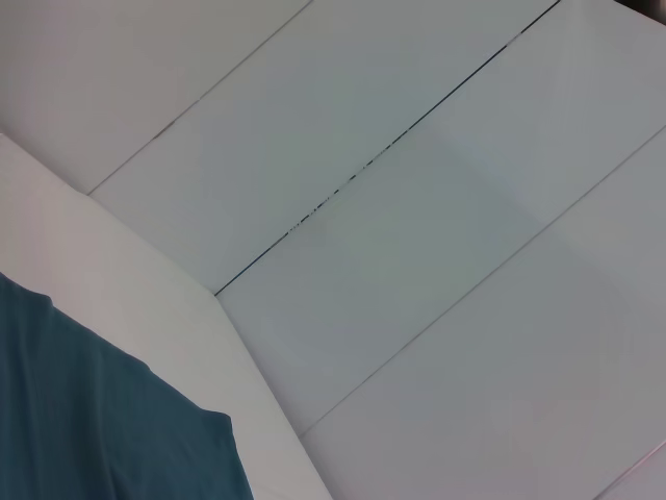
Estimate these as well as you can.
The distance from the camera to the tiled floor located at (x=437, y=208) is 122.6cm.
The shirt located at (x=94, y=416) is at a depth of 55.5cm.
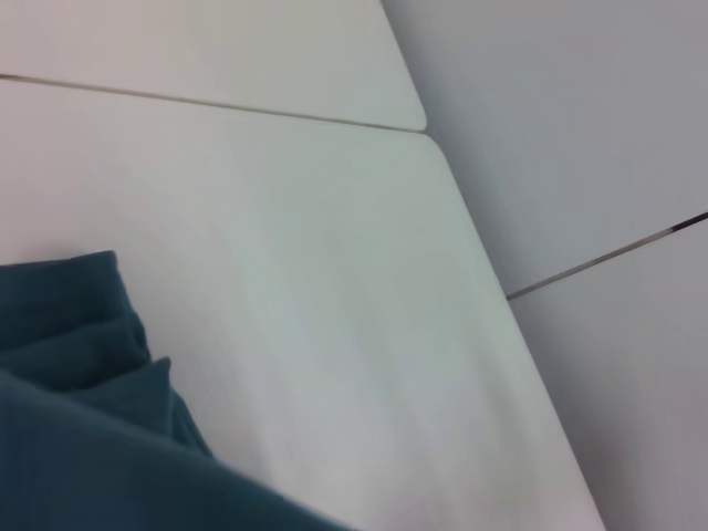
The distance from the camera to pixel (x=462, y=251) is 67.5cm.
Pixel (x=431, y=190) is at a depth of 67.5cm.
